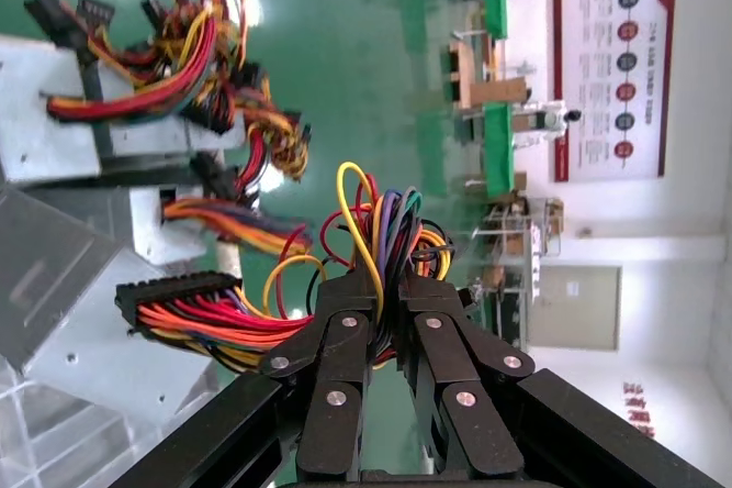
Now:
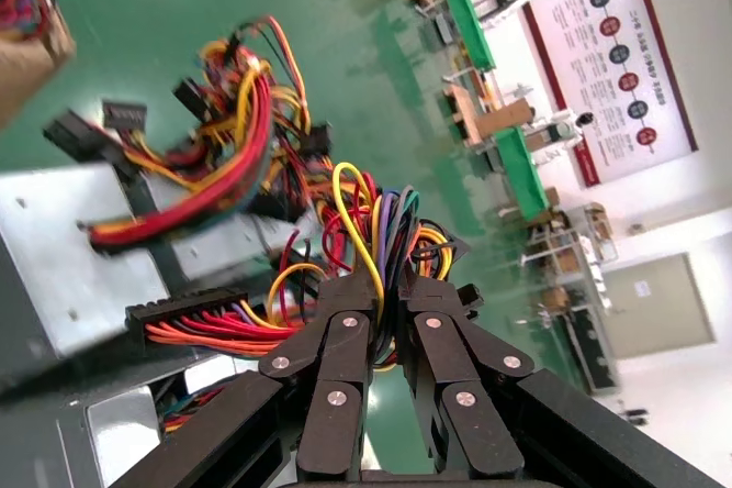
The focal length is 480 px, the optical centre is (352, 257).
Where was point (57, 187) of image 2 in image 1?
[30, 59]
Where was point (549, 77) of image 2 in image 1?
[555, 63]
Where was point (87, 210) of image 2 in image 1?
[49, 83]
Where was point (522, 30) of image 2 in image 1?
[545, 7]
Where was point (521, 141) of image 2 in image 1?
[508, 119]
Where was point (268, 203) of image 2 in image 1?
[197, 112]
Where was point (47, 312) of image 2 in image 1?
[5, 152]
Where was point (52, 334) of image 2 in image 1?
[5, 167]
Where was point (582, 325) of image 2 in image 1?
[508, 307]
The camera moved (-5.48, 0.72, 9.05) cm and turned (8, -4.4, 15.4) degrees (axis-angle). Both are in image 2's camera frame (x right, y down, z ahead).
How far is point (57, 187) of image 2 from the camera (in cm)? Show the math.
In image 1: (30, 59)
Lens distortion: small
With the camera's turn undone = (30, 59) rotated by (-8, 4.4, -15.4) degrees = (61, 219)
Shift in y = 219 - 187 = 32 px
Pixels from centre = 219 - 257 = -38 px
Depth = (focal length * move down - pixels from centre * move ahead) / shift = (480 * 0.72 - (-38) * 9.05) / 32 = (345.6 - (-343.9)) / 32 = 689.5 / 32 = 21.5 cm
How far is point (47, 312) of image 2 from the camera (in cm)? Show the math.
In image 1: (5, 152)
Lens distortion: small
With the camera's turn undone = (5, 152) rotated by (-8, 4.4, -15.4) degrees = (55, 308)
Shift in x = 55 - 47 = 8 px, too small to triangulate
Depth by eye ≈ 20.3 cm
